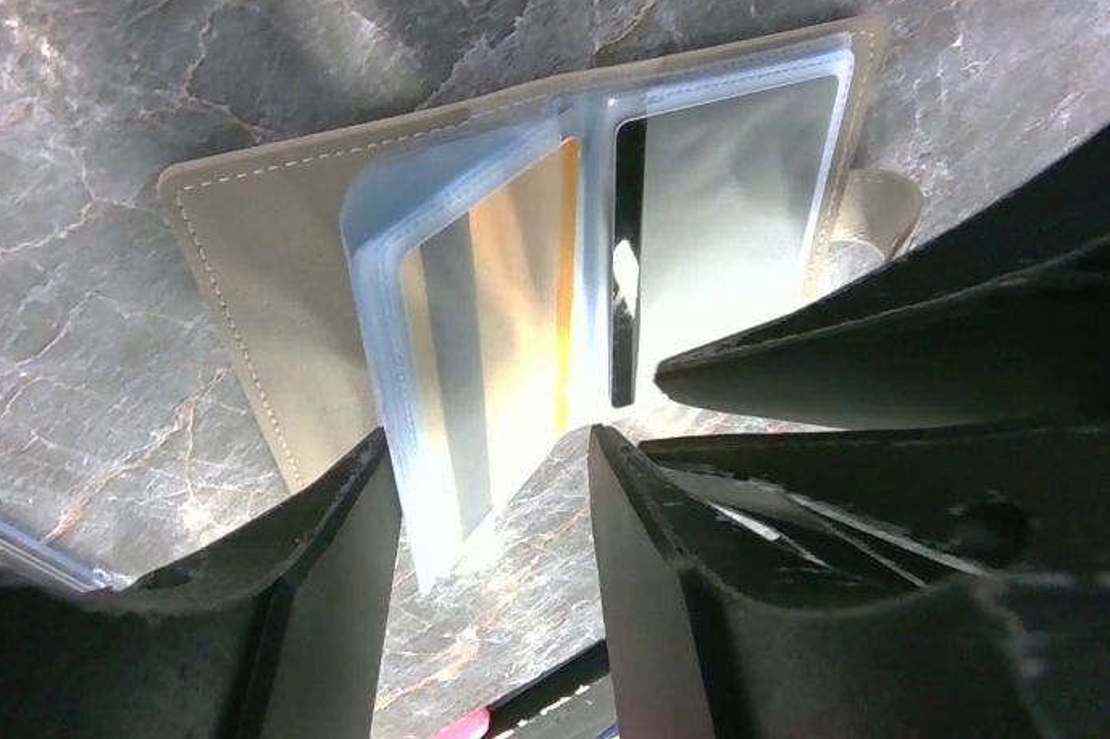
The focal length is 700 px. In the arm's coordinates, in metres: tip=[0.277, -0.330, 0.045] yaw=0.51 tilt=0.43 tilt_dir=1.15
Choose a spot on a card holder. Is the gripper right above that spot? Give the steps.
Card holder: pixel (325, 221)
Spot straight below the gripper: (482, 415)
Gap right in the image ≈ -0.025 m
Gap up in the image ≈ 0.041 m
Image right, in the arm's axes = (cos(yaw), sin(yaw)) = (cos(0.51), sin(0.51)) = (0.873, 0.488)
Image up, in the arm's axes = (-sin(yaw), cos(yaw)) = (-0.488, 0.873)
Move = gap right * image right + gap up * image up = -0.025 * (0.873, 0.488) + 0.041 * (-0.488, 0.873) = (-0.042, 0.024) m
Goal = tip + move = (0.277, -0.330) + (-0.042, 0.024) = (0.235, -0.306) m
Distance to move = sqrt((-0.042)^2 + 0.024^2) = 0.048 m
Lined up (within 0.02 m)? 0.048 >= 0.02, so no
